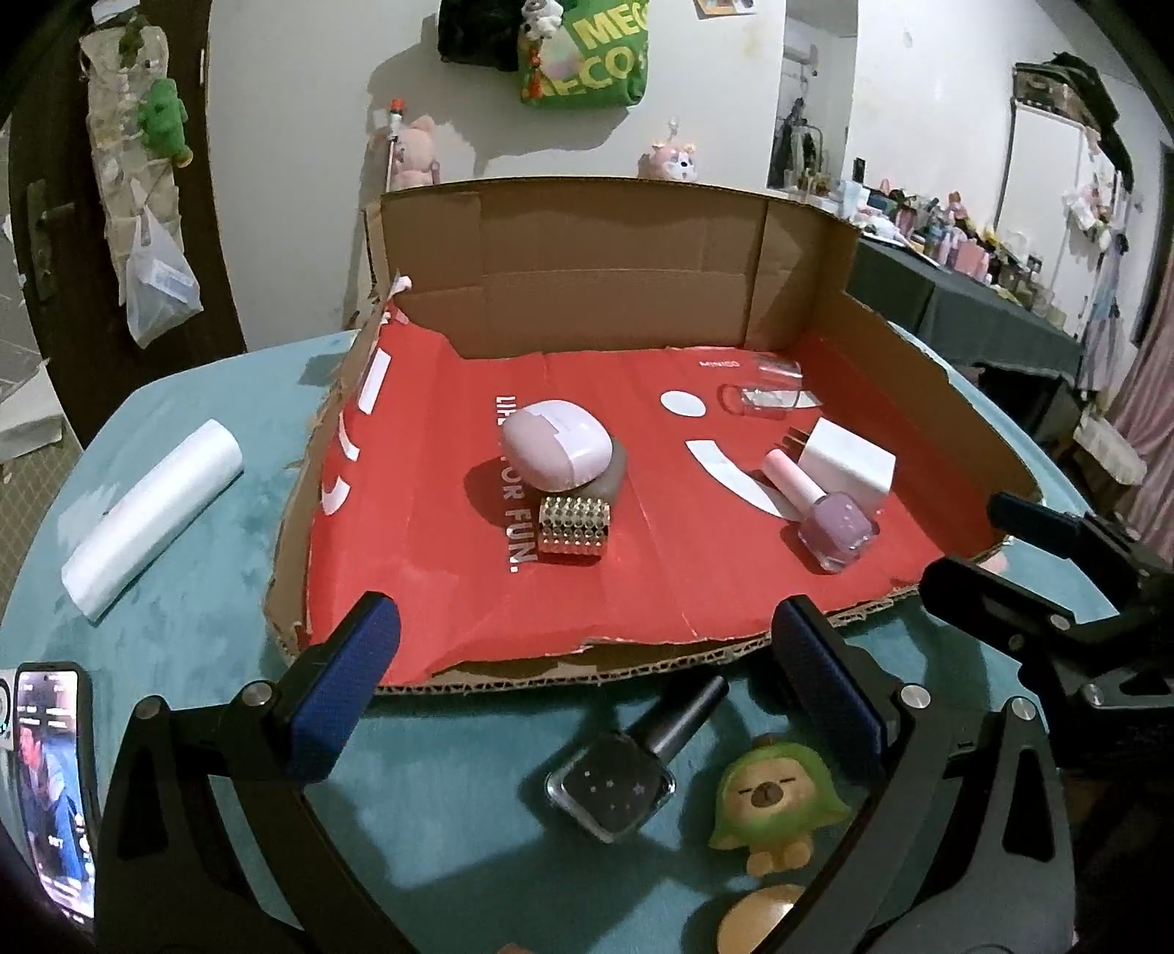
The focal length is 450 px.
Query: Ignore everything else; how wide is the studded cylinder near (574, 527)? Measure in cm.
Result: Approximately 3.1 cm.
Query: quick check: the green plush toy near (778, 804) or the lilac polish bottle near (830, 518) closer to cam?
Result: The green plush toy.
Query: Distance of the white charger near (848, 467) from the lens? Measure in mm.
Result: Approximately 224 mm.
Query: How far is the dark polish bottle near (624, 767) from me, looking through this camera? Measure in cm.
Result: Approximately 12.2 cm.
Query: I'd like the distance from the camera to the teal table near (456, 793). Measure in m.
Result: Approximately 0.124 m.
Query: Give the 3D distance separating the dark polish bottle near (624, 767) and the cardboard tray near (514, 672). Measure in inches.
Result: Approximately 1.9 in.
